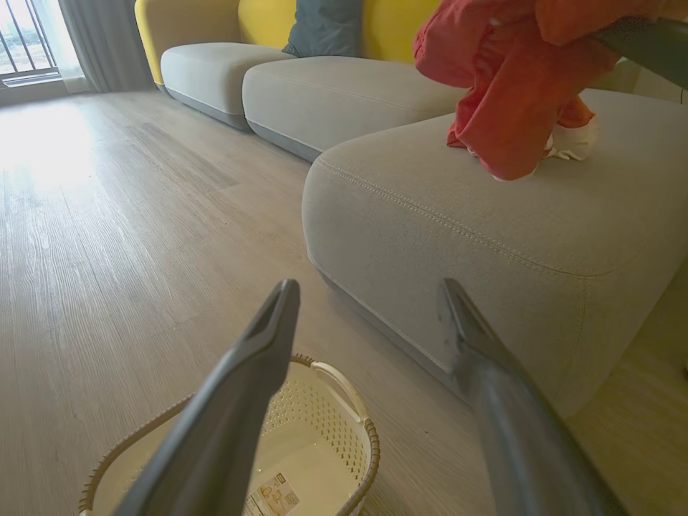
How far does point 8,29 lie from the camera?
2.377 metres

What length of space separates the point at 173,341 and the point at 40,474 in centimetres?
27.2

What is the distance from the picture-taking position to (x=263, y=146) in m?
1.662

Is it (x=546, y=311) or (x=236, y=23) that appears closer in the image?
(x=546, y=311)

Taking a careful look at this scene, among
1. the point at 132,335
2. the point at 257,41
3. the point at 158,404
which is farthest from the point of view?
the point at 257,41

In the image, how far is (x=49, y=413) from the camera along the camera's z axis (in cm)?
62.4

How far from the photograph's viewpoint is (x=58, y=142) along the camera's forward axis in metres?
1.813

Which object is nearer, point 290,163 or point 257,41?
point 290,163

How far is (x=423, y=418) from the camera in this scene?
57.3 cm

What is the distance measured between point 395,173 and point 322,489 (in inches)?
18.12

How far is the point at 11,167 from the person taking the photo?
5.143ft

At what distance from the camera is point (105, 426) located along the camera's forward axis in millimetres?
600

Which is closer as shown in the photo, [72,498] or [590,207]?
[590,207]

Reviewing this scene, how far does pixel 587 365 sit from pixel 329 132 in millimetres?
1055

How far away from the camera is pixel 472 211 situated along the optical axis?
42.7 centimetres

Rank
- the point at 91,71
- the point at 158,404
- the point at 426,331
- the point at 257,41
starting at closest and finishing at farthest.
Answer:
the point at 426,331 < the point at 158,404 < the point at 257,41 < the point at 91,71

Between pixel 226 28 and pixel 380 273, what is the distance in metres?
2.552

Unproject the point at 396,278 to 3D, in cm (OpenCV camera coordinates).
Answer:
(7.9, 3.1, 52.3)

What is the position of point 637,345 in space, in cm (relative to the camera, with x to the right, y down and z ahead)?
(61.4, 18.5, 67.0)

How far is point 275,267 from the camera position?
0.919 m

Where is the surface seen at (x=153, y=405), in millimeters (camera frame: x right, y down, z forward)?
(-322, 250, 623)

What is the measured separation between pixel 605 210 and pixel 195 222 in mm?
1066

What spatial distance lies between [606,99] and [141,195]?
148.2 cm
